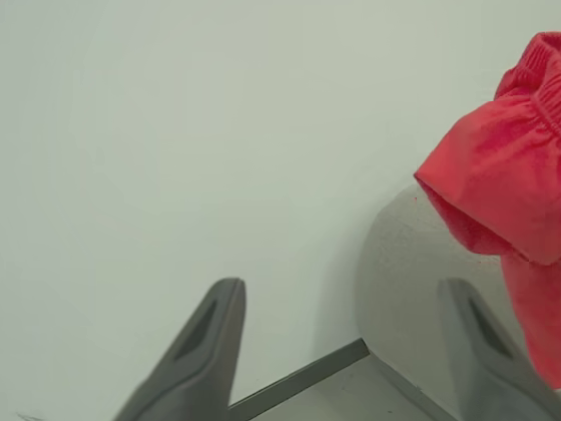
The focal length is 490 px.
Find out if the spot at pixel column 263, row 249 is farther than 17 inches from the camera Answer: Yes
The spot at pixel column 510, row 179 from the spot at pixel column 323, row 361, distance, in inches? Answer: My estimate is 24.2 inches.
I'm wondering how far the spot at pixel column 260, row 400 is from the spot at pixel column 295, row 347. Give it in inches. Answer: ~3.8 inches
